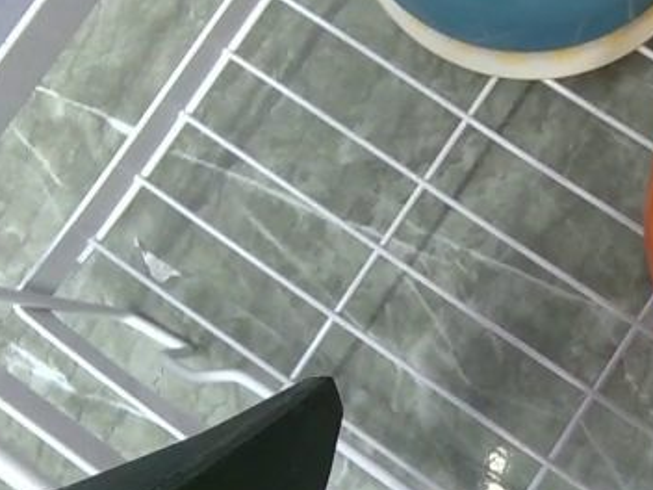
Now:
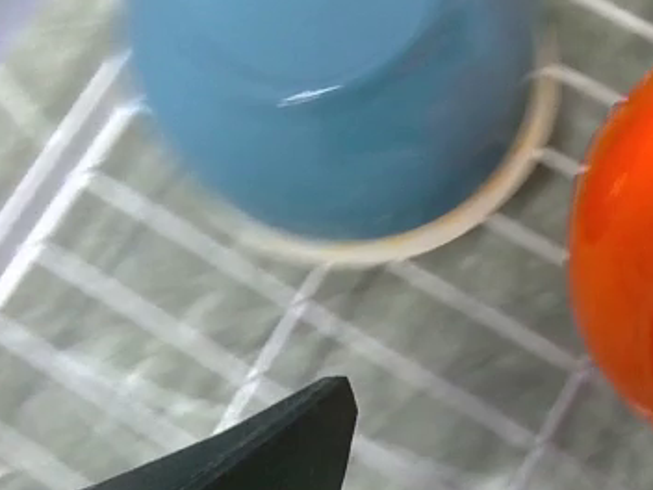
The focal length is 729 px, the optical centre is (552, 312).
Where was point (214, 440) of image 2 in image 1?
on the gripper
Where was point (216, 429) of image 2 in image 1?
[367, 245]
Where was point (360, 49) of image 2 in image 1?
out of view
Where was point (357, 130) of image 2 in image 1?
out of view
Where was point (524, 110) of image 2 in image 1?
out of view
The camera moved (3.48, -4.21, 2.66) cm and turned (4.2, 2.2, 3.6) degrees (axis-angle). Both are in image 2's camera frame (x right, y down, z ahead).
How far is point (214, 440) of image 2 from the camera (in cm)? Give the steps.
Match in image 1: it moves with the camera, so can't triangulate
Depth: about 10.6 cm
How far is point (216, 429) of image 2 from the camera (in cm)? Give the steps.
Match in image 1: (367, 245)
Lens distortion: small
Without the rotation = (367, 245) rotated by (-4.2, -2.2, -3.6) degrees = (335, 311)
Shift in x = 335 - 216 = 119 px
Pixels from centre = 335 - 552 = -217 px
Depth = (focal length * move right - pixels from centre * move ahead) / shift = (729 * 3.48 - (-217) * 2.66) / 119 = (2536.92 - (-577.22)) / 119 = 3114.14 / 119 = 26.2 cm
